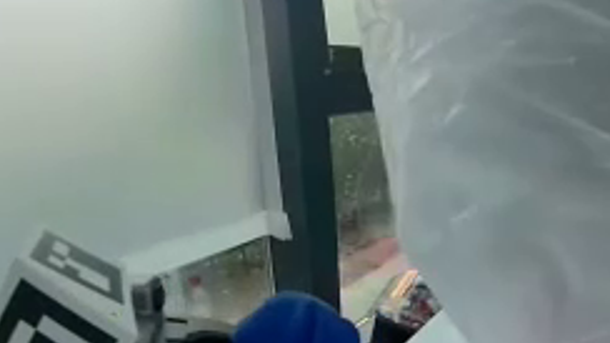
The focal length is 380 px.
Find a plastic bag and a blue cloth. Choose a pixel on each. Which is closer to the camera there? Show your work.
Plastic bag: at (586, 138), depth ≈ 6.9 cm
Blue cloth: at (296, 334), depth ≈ 22.7 cm
Depths: 6.9 < 22.7
Answer: plastic bag
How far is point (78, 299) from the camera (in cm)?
15.2
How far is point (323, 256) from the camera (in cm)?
69.7
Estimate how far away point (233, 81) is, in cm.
67.9
